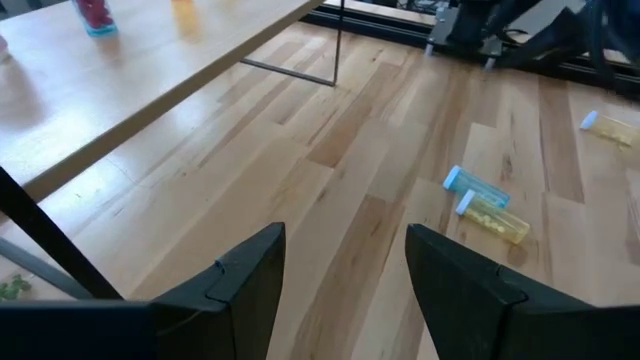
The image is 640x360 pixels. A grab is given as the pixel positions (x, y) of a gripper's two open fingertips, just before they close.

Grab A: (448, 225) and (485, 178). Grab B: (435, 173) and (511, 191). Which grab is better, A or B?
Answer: A

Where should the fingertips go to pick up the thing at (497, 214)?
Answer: [[439, 204], [524, 209]]

